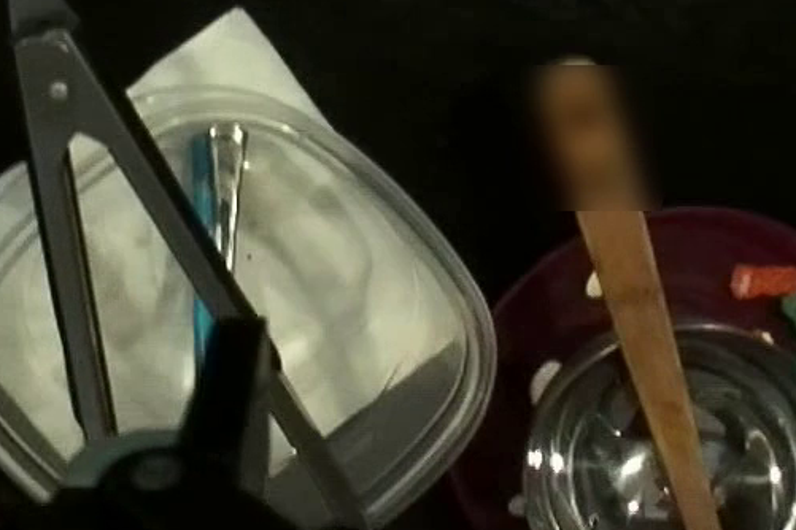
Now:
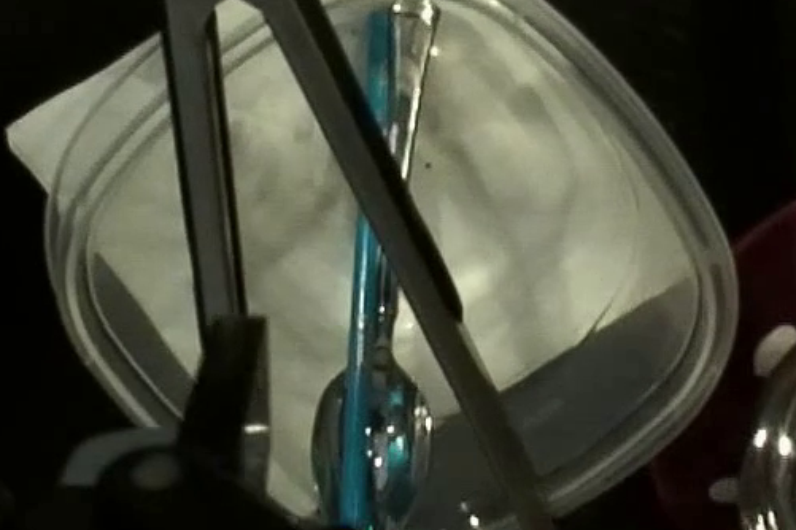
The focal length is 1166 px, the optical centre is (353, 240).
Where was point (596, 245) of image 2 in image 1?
[391, 310]
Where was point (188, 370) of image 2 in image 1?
[55, 444]
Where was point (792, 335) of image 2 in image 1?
[555, 368]
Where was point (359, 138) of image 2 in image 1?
[191, 239]
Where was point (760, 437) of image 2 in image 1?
[534, 454]
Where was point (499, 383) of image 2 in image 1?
[324, 429]
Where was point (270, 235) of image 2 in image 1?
[121, 325]
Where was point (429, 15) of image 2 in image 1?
[239, 136]
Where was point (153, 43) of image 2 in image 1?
[13, 177]
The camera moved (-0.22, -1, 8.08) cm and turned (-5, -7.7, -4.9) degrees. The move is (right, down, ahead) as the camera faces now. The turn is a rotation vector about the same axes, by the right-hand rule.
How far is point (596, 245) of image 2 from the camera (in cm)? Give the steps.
In image 1: (391, 310)
Lens distortion: small
Without the rotation = (391, 310) rotated by (5, 7.7, 4.9) degrees = (547, 218)
Shift in x = 547 - 596 = -49 px
Pixels from centre = 547 - 353 = 194 px
Depth = (focal length · move right - pixels from centre · move ahead) / shift = (1166 · (-0.22) - 194 · 8.08) / (-49) = (-256.52 - 1567.52) / (-49) = -1824.04 / (-49) = 37.2 cm
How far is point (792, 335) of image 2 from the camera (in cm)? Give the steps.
In image 1: (555, 368)
Lens distortion: small
Without the rotation = (555, 368) rotated by (5, 7.7, 4.9) degrees = (712, 292)
Shift in x = 712 - 792 = -80 px
Pixels from centre = 712 - 353 = 359 px
Depth = (focal length · move right - pixels from centre · move ahead) / shift = (1166 · (-0.22) - 359 · 8.08) / (-80) = (-256.52 - 2900.72) / (-80) = -3157.24 / (-80) = 39.5 cm
